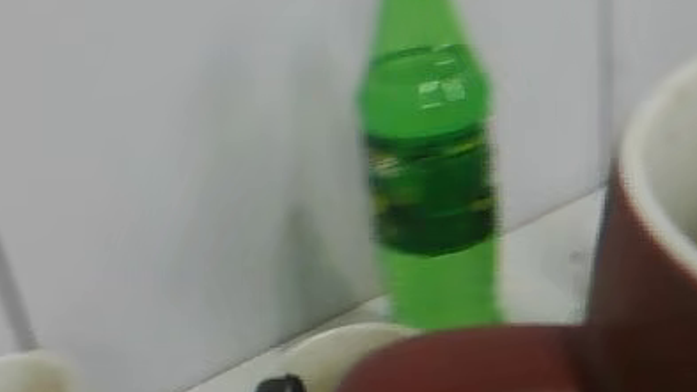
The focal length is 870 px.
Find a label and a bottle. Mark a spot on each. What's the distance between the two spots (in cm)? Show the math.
Label: pixel (431, 190), depth ≈ 37.6 cm
Bottle: pixel (424, 93), depth ≈ 36.3 cm
Difference across the image ≈ 4.1 cm
Depth difference = 37.6 - 36.3 = 1.3 cm
Distance = sqrt(difference across the image^2 + depth difference^2) = sqrt(4.1^2 + 1.3^2) = 4.3 cm
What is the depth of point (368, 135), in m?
0.381
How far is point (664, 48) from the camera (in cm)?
60.1
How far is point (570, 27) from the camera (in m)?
0.550
